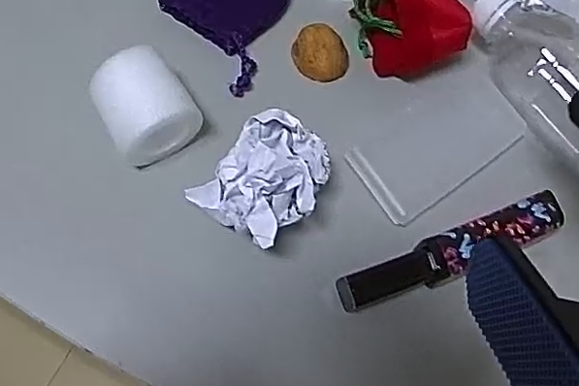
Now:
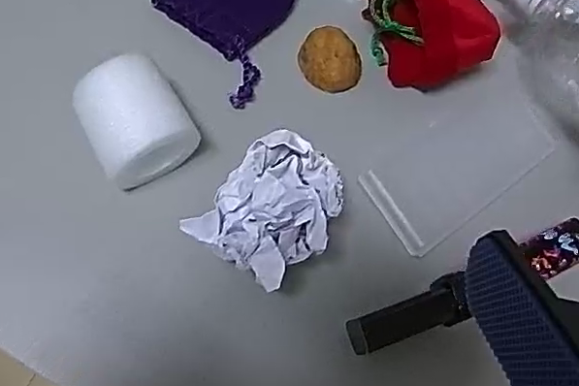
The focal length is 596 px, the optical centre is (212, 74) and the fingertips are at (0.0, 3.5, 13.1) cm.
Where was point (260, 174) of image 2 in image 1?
[254, 145]
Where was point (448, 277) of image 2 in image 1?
[428, 242]
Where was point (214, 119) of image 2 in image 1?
[216, 105]
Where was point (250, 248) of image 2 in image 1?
[246, 209]
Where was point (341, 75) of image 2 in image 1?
[329, 65]
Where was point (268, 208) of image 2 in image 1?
[261, 174]
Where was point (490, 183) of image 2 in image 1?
[466, 162]
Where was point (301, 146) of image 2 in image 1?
[290, 122]
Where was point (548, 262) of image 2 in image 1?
[522, 228]
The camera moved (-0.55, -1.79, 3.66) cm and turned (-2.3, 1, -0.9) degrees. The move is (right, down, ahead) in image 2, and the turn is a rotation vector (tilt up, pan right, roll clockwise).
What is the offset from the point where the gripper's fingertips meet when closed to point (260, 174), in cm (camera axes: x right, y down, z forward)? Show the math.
Same point in image 1: (254, 145)
Lens distortion: small
Without the rotation = (254, 145) rotated by (2.3, -1, 0.9) degrees = (242, 121)
Shift in y = 121 - 174 = -53 px
Pixels from centre = 121 - 74 = 47 px
Depth = (focal length * move down - pixels from centre * move ahead) / shift = (596 * (-1.79) - 47 * 3.66) / (-53) = (-1066.84 - 172.02) / (-53) = -1238.86 / (-53) = 23.4 cm
Right of the camera = (x - centre x) * depth / focal length = (260 - 212) * 23.4 / 596 = 1.9 cm
Down from the camera = (y - centre y) * depth / focal length = (174 - 74) * 23.4 / 596 = 3.9 cm
Offset = (right, down, depth) - fingertips = (1.9, 3.9, 23.4) - (0.0, 3.5, 13.1) = (1.9, 0.4, 10.3) cm
Between the fingers? no
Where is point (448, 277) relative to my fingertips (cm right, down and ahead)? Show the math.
Same point in image 1: (428, 242)
Lens distortion: too large to triangulate
Depth by eye: about 23.3 cm
Right of the camera: about 10.2 cm
Down from the camera: about 8.8 cm
Offset = (right, down, depth) - fingertips = (10.2, 8.8, 23.3) - (0.0, 3.5, 13.1) = (10.2, 5.3, 10.2) cm
Between the fingers? no
